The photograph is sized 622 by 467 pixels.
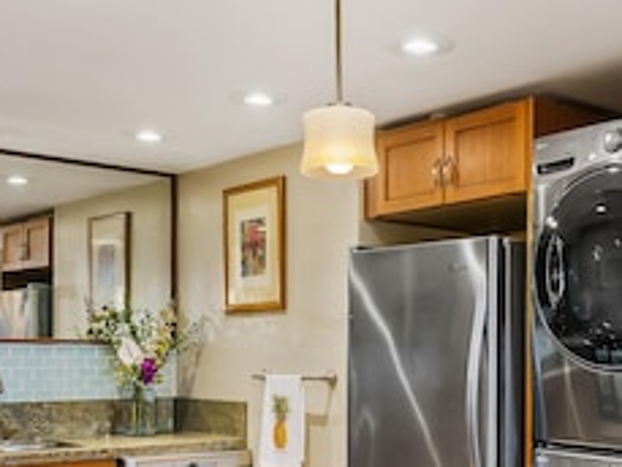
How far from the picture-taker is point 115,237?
4.80 m

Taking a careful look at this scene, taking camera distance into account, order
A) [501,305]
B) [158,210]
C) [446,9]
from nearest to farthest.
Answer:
[446,9] < [501,305] < [158,210]

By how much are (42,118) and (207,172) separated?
3.28 feet

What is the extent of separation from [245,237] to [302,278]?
443 mm

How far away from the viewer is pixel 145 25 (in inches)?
112

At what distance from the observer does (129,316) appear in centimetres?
471

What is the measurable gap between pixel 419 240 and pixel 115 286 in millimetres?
1508

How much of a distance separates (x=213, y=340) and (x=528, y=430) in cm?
194

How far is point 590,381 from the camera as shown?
9.14ft

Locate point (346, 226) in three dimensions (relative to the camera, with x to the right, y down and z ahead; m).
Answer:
(0.14, -0.02, 3.93)

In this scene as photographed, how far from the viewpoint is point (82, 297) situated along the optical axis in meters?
4.67

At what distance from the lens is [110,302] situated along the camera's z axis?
4.72 m

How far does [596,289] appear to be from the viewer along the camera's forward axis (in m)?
2.81

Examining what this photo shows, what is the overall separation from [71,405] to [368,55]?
242 centimetres

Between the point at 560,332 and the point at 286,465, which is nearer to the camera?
the point at 560,332

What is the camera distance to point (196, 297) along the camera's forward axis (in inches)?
188

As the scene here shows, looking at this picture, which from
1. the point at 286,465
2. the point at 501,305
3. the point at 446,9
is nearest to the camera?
the point at 446,9

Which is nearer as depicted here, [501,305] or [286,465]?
[501,305]

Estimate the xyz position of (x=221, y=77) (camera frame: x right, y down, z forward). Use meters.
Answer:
(-0.27, -0.48, 3.30)

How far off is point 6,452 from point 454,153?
2013 mm

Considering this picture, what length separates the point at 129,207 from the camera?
4.84 meters

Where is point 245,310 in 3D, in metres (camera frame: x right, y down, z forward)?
(-0.28, 0.35, 4.44)

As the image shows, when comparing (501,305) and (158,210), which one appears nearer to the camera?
(501,305)
